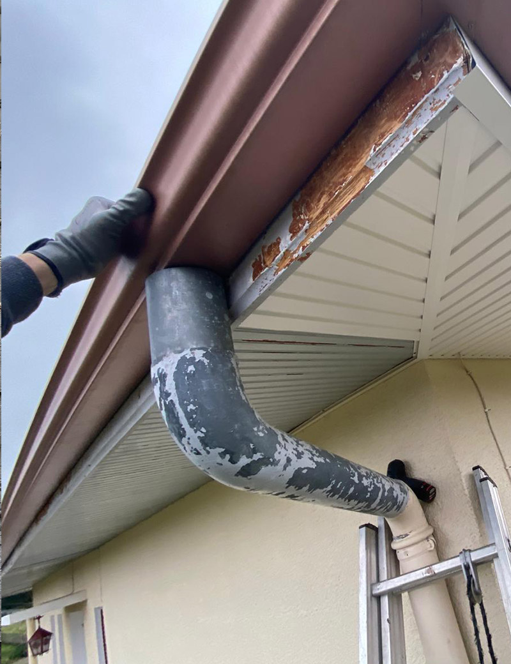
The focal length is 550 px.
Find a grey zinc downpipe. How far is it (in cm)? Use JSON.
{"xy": [229, 411], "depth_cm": 78.9}
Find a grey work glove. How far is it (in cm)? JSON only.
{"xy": [92, 237], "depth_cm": 82.5}
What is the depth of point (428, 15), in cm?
63.1
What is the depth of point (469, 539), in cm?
118.6
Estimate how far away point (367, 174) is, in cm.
71.0
